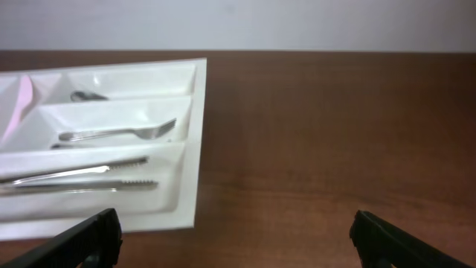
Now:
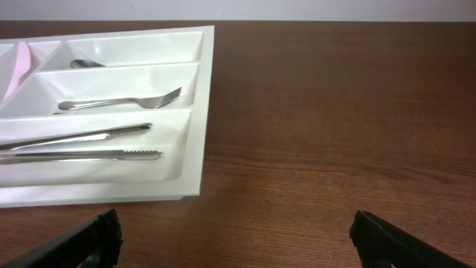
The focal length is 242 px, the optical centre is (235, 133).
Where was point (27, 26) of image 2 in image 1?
[28, 56]
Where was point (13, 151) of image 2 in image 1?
[14, 184]
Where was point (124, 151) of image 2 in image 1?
[122, 182]
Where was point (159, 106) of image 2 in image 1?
[155, 136]
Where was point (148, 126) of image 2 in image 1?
[145, 159]
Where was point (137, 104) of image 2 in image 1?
[134, 135]
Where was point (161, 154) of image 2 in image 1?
[157, 184]
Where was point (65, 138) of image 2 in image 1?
[66, 170]
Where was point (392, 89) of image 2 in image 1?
[370, 118]
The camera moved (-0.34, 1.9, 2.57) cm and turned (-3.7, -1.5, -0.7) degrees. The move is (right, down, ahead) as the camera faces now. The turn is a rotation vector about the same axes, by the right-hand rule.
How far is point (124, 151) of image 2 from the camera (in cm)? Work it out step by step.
In image 1: (122, 182)
Lens distortion: small
Corrected for the turn = (122, 182) rotated by (3.7, 1.5, 0.7) degrees = (130, 164)
Disparity in y = 164 - 151 = 13 px
Pixels from centre = 164 - 133 = 31 px
Depth = (focal length * move down - pixels from centre * move ahead) / disparity = (242 * 1.9 - 31 * 2.57) / 13 = (459.8 - 79.67) / 13 = 380.13 / 13 = 29.2 cm
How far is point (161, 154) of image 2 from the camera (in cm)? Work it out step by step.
In image 1: (157, 184)
Lens distortion: small
Corrected for the turn = (157, 184) rotated by (3.7, 1.5, 0.7) degrees = (164, 167)
Disparity in y = 167 - 154 = 13 px
Pixels from centre = 167 - 133 = 34 px
Depth = (focal length * move down - pixels from centre * move ahead) / disparity = (242 * 1.9 - 34 * 2.57) / 13 = (459.8 - 87.38) / 13 = 372.42 / 13 = 28.6 cm
